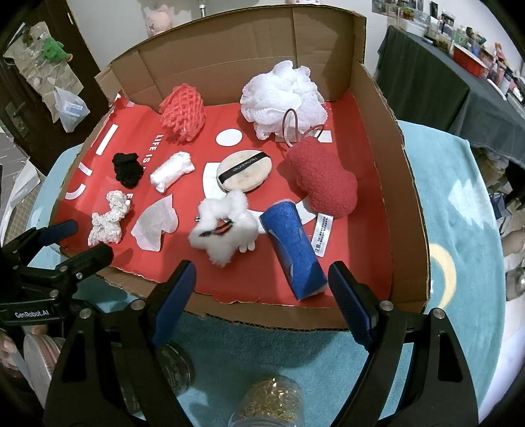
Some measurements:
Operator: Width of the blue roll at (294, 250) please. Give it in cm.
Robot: Around 2.7 cm.
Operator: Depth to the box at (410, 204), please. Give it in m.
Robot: Around 0.093 m.
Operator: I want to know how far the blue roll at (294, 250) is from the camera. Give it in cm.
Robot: Around 14.2 cm.
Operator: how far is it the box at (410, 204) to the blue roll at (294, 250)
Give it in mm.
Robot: Around 85 mm.
